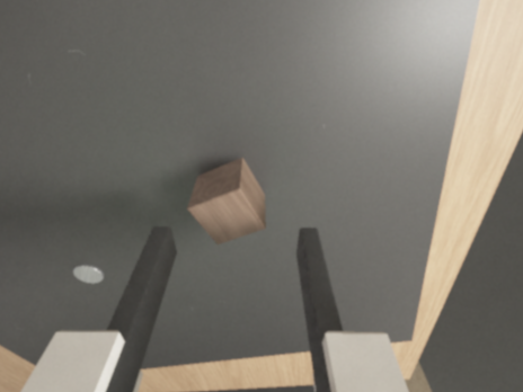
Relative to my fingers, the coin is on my left.
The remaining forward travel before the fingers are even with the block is 5 mm.
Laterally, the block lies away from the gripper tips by 3 mm left.
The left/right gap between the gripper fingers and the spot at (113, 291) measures 107 mm left.
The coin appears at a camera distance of 202 mm.
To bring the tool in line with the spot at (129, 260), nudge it left.
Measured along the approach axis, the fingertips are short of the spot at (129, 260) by 34 mm.
